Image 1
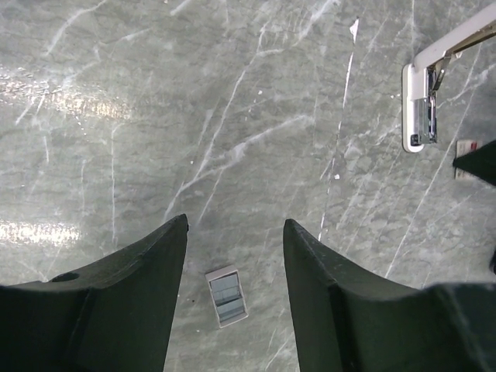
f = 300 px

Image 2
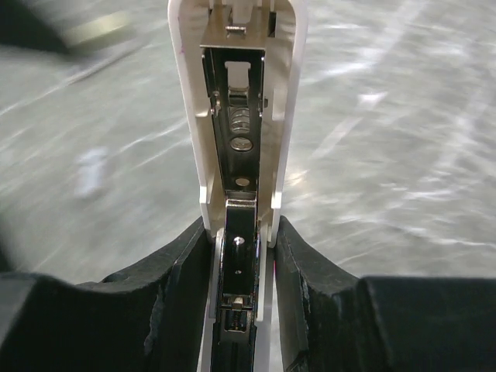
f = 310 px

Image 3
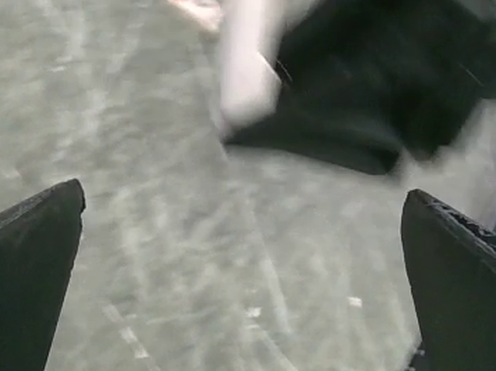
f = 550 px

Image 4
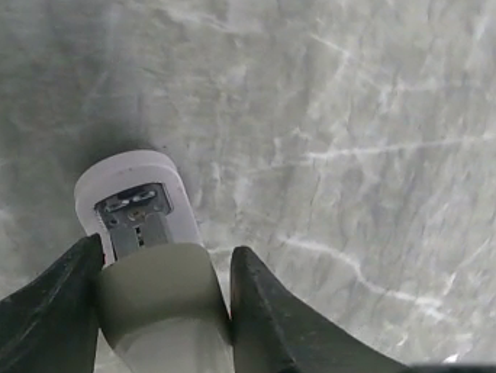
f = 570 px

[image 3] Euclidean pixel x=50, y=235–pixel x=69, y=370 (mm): 229
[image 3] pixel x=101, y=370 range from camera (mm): 340
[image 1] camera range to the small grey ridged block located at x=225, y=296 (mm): 291
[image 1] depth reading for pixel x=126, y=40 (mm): 245
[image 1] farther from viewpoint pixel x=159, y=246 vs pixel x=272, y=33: pixel x=272, y=33
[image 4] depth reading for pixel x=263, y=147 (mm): 178
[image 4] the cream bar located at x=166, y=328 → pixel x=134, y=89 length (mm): 64
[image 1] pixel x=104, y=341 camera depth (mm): 65
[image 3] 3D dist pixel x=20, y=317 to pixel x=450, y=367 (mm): 88
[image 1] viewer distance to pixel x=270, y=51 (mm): 294
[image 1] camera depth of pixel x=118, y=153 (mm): 253
